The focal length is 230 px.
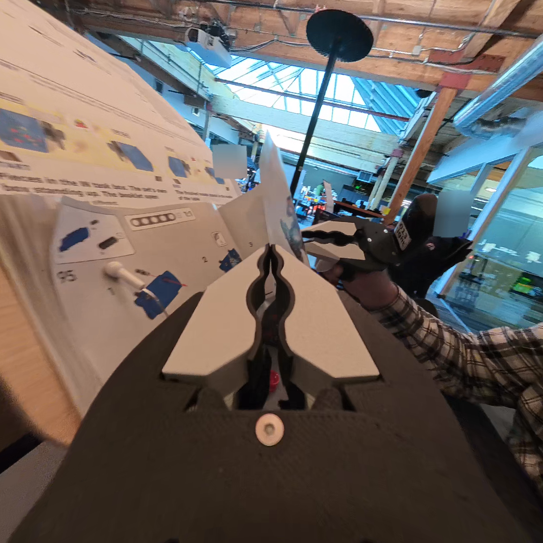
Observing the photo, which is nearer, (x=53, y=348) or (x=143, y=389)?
(x=143, y=389)

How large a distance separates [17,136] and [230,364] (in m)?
0.187

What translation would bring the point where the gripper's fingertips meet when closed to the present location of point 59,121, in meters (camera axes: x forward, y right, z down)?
(0.010, -0.150, -0.091)

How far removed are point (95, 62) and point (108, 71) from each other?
1.3 centimetres

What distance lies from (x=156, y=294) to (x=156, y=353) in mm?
110

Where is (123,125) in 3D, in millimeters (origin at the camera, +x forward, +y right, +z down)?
(215, -140, -138)

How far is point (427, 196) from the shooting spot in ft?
0.910

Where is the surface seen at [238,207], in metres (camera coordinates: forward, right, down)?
(0.276, -0.040, -0.078)

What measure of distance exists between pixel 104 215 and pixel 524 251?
156.87 inches

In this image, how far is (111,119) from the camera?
8.12 inches

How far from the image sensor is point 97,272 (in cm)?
14.1

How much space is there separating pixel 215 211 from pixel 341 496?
25.1 centimetres

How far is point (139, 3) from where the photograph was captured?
4.000 meters

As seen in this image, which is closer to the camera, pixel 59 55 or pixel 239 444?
pixel 239 444

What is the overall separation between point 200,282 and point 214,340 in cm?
13.3

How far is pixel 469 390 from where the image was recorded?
16.01 inches

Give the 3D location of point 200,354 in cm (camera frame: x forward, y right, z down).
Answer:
(6.9, -2.2, 2.5)

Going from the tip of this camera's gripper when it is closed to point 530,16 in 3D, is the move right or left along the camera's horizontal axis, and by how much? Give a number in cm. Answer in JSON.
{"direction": "right", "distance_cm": 288.5}

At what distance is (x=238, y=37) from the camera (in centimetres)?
392.5

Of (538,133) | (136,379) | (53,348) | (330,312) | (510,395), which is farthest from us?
(538,133)

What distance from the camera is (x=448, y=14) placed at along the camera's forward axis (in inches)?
110.69

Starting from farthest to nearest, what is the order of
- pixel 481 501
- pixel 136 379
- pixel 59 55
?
pixel 59 55
pixel 136 379
pixel 481 501

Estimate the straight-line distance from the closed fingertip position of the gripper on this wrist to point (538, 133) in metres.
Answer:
4.977

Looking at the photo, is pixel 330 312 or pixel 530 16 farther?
pixel 530 16

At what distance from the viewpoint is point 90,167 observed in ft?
0.549

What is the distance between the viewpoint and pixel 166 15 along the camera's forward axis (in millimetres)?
3944

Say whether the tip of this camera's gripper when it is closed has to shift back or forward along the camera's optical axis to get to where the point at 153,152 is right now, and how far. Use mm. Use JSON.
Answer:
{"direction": "forward", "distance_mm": 83}
